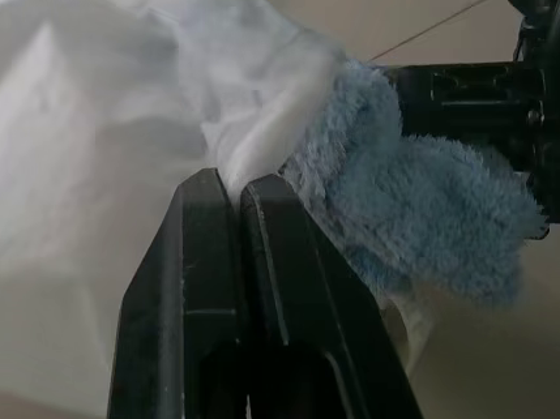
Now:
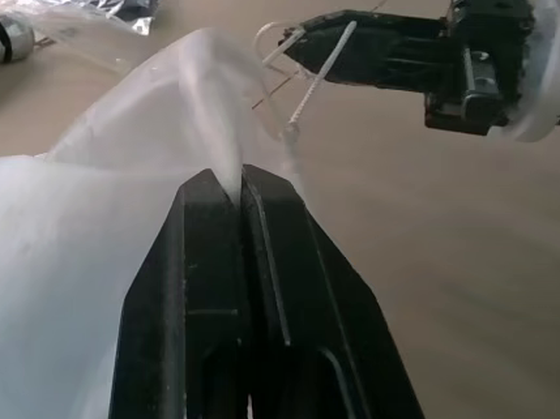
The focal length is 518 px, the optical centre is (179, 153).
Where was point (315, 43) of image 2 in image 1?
moved
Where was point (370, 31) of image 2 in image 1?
moved
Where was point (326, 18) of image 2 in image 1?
moved
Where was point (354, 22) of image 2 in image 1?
moved
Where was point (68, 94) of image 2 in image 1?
hidden
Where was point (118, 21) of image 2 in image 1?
out of view
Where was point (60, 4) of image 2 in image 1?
out of view
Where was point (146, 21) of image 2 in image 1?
out of view
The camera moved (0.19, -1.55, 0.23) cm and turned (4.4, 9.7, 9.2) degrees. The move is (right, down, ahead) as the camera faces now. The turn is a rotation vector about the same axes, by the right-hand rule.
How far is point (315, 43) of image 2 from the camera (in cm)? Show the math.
In image 1: it moved, so can't triangulate
Depth by eye ≈ 21.8 cm
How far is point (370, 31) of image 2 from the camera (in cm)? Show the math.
In image 1: it moved, so can't triangulate
Depth by eye ≈ 20.9 cm
